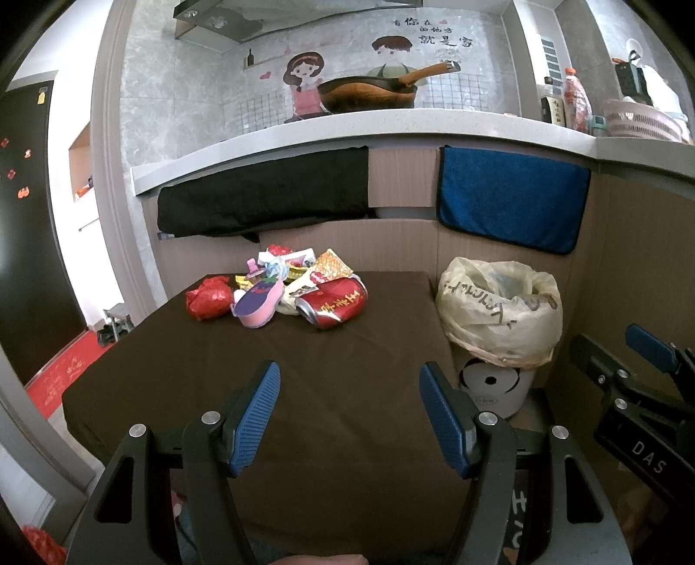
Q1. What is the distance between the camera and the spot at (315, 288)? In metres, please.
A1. 0.417 metres

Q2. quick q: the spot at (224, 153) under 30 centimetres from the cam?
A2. no

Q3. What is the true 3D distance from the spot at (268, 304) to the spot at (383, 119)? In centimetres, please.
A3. 41.3 centimetres

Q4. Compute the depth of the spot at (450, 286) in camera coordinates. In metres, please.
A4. 0.438 metres

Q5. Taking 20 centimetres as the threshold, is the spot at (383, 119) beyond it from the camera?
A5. yes

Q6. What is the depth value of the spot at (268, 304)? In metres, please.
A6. 0.418 metres

